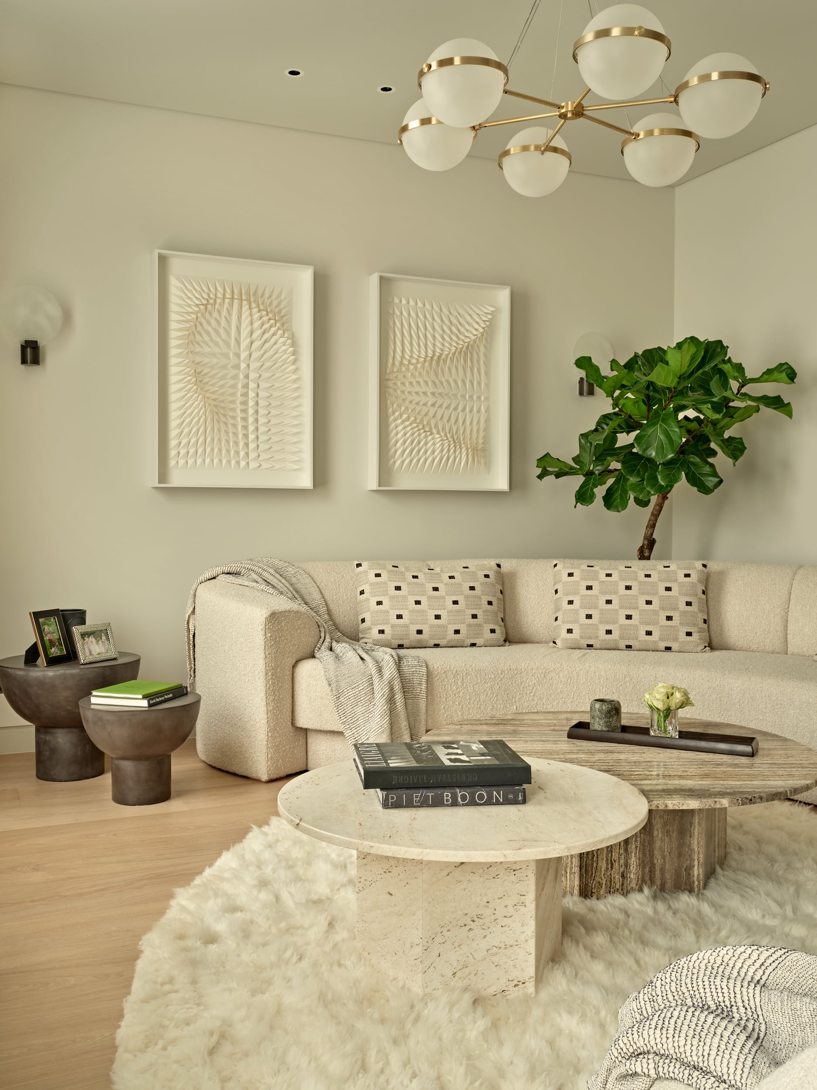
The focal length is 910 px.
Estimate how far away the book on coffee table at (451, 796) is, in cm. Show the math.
Edges: (379, 799), (526, 794)
Physical size ≈ 27.5 cm
Size in the image = √((526 − 379)² + (799 − 794)²) = 147 px
Depth = focal length × physical size / size in the image = 910 × 27.5 / 147 = 170.2 cm
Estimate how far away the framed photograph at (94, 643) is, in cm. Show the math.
Edges: (75, 647), (113, 639)
Physical size ≈ 15.1 cm
Size in the image = √((113 − 75)² + (647 − 639)²) = 39 px
Depth = focal length × physical size / size in the image = 910 × 15.1 / 39 = 352.3 cm
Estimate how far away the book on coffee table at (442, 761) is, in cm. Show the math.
Edges: (356, 766), (527, 762)
Physical size ≈ 32.3 cm
Size in the image = √((527 − 356)² + (766 − 762)²) = 171 px
Depth = focal length × physical size / size in the image = 910 × 32.3 / 171 = 171.9 cm
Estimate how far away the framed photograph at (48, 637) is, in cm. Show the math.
Edges: (43, 610), (57, 664)
Physical size ≈ 21.3 cm
Size in the image = √((57 − 43)² + (664 − 610)²) = 56 px
Depth = focal length × physical size / size in the image = 910 × 21.3 / 56 = 346.1 cm
